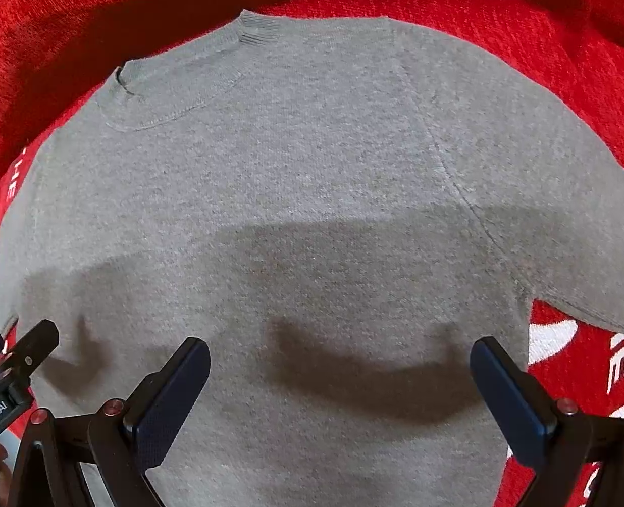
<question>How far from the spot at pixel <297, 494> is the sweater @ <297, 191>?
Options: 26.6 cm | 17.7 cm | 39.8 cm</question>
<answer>17.7 cm</answer>
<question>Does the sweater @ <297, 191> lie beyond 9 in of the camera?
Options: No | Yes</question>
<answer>No</answer>
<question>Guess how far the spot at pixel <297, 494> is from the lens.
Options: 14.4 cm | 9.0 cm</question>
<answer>14.4 cm</answer>
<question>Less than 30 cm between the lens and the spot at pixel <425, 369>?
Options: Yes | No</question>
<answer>Yes</answer>
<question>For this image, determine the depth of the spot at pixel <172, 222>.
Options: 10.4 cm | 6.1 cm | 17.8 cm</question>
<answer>17.8 cm</answer>
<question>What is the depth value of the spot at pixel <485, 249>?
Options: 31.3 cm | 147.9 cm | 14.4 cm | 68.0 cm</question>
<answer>14.4 cm</answer>
